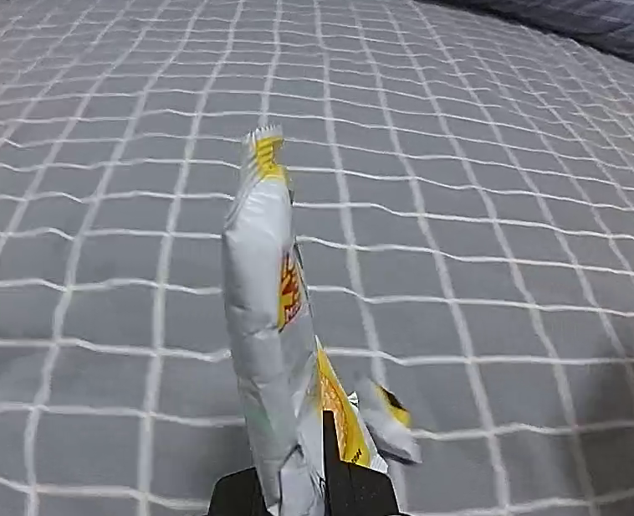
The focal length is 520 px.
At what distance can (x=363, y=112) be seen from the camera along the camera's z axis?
41.7 centimetres

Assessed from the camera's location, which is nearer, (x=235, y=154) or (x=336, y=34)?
(x=235, y=154)

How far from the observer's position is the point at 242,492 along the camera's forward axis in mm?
78

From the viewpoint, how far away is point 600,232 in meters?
0.34

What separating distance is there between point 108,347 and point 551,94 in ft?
1.80

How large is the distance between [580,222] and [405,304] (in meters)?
0.18

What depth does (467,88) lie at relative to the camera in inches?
19.71

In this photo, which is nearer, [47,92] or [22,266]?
[22,266]

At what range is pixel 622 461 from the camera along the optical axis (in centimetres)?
20.4

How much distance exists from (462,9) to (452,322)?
678 millimetres

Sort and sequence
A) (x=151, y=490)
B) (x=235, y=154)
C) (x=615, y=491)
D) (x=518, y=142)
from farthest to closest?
(x=518, y=142) → (x=235, y=154) → (x=615, y=491) → (x=151, y=490)

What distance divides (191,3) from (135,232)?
478mm

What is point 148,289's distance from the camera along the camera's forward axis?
0.791 ft

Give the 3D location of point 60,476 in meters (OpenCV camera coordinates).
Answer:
(-0.098, 0.081, 0.166)

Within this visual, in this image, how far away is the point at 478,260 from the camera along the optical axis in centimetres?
29.2

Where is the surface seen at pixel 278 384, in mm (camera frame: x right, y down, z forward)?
(-5, 17, 69)

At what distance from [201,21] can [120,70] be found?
6.76 inches

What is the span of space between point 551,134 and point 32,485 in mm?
491

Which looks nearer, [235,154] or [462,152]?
[235,154]

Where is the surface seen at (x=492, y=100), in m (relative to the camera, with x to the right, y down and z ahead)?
(0.179, -0.164, 0.491)

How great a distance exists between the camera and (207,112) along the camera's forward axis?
38.4 cm

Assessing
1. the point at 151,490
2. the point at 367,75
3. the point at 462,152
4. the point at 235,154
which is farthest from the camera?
the point at 367,75

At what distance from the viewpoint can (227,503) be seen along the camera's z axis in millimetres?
75
